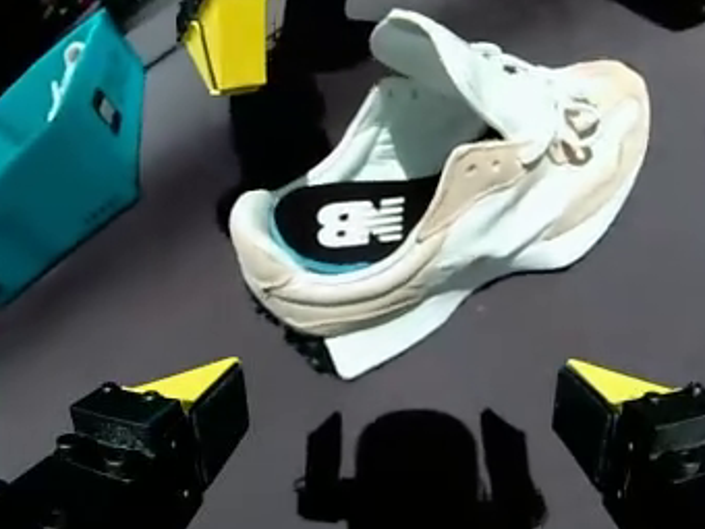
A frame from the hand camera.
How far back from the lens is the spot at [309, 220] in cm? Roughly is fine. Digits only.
22
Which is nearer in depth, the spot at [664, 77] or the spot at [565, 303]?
spot at [565, 303]
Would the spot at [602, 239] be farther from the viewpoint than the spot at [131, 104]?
No
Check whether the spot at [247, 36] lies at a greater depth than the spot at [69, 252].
No
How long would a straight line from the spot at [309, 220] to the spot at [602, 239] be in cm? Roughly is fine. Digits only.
18
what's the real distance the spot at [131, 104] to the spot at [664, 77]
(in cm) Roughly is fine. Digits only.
64
